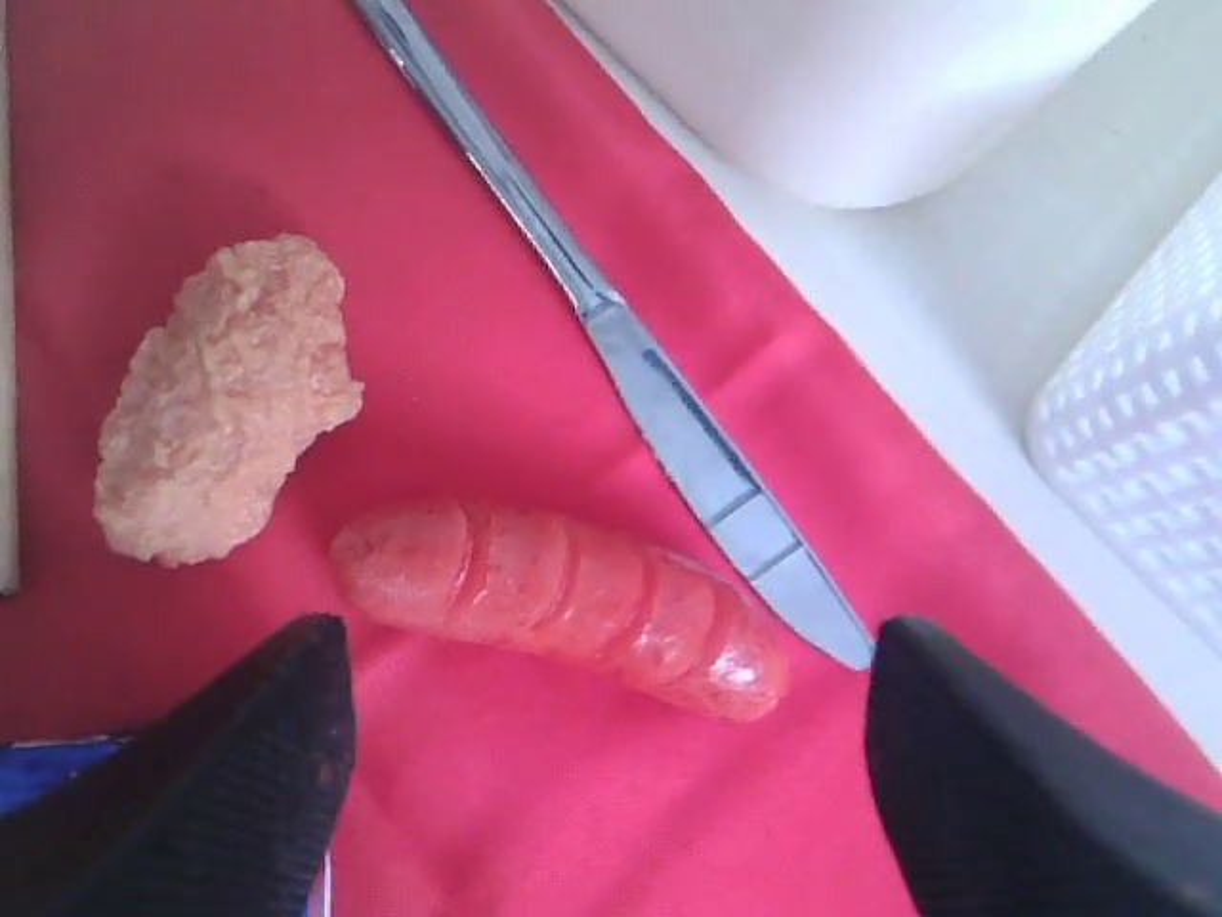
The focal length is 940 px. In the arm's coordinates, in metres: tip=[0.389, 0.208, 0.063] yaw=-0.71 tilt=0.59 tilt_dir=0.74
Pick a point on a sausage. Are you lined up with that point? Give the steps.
Sausage: pixel (556, 598)
Where the gripper would land: (580, 669)
Error right in the image ≈ -0.006 m
Error up in the image ≈ 0.013 m
Image right, in the arm's axes = (cos(yaw), sin(yaw)) = (cos(-0.71), sin(-0.71)) = (0.758, -0.652)
Image up, in the arm's axes = (-sin(yaw), cos(yaw)) = (0.652, 0.758)
Move = error right · image right + error up · image up = -0.006 · (0.758, -0.652) + 0.013 · (0.652, 0.758) = (0.004, 0.014) m
Goal = tip + move = (0.389, 0.208) + (0.004, 0.014) = (0.393, 0.222) m
Distance to move = √(0.004² + 0.014²) = 0.015 m
Lined up (within 0.02 m)? 0.015 < 0.02, so yes
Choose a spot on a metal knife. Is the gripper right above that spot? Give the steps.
Metal knife: pixel (650, 409)
Where the gripper would land: (580, 669)
Error right in the image ≈ 0.016 m
Error up in the image ≈ 0.057 m
Image right, in the arm's axes = (cos(yaw), sin(yaw)) = (cos(-0.71), sin(-0.71)) = (0.758, -0.652)
Image up, in the arm's axes = (-sin(yaw), cos(yaw)) = (0.652, 0.758)
Move = error right · image right + error up · image up = 0.016 · (0.758, -0.652) + 0.057 · (0.652, 0.758) = (0.049, 0.033) m
Goal = tip + move = (0.389, 0.208) + (0.049, 0.033) = (0.438, 0.241) m
Distance to move = √(0.049² + 0.033²) = 0.059 m
Lined up (within 0.02 m)? 0.059 ≥ 0.02, so no
